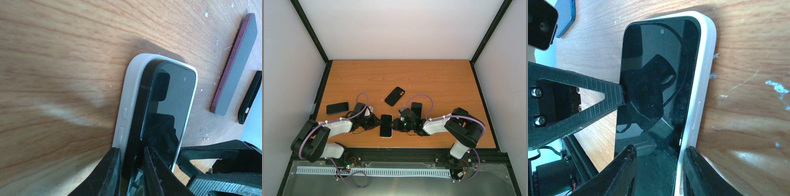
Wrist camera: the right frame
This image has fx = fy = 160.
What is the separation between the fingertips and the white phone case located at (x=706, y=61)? about 5.8 cm
